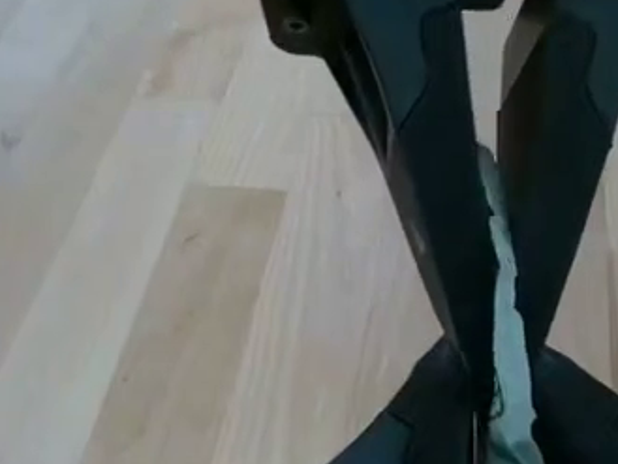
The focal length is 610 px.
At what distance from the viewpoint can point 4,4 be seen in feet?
1.283

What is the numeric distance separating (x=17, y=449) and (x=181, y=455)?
2.36 inches

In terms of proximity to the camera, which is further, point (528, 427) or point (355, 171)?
point (355, 171)

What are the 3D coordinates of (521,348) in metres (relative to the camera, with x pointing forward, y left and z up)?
(0.078, -0.028, -0.016)

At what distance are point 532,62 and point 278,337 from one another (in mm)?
172

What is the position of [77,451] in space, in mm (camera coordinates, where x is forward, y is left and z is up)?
(230, 80, -78)

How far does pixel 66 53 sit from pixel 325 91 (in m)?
0.148

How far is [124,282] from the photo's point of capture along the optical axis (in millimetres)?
266

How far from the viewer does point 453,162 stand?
3.21 inches

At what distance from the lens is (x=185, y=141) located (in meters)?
0.304

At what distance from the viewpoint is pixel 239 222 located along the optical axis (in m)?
0.272

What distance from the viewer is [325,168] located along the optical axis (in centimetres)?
27.9

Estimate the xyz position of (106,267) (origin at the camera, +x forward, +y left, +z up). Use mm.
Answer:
(272, 82, -15)

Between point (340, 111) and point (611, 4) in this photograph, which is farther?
point (340, 111)

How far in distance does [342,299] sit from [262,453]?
6.4 centimetres

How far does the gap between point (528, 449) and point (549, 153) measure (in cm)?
4.0

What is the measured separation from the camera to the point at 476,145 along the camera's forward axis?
3.22 inches

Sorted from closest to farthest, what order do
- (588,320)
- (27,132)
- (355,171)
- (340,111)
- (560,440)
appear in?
(560,440) → (588,320) → (355,171) → (340,111) → (27,132)

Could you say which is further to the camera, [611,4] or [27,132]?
[27,132]

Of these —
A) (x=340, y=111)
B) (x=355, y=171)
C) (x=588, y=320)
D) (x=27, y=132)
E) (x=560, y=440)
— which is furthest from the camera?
(x=27, y=132)

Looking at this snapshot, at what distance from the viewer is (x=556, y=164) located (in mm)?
80

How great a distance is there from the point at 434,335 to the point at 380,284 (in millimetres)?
31

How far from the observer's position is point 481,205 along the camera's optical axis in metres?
0.081
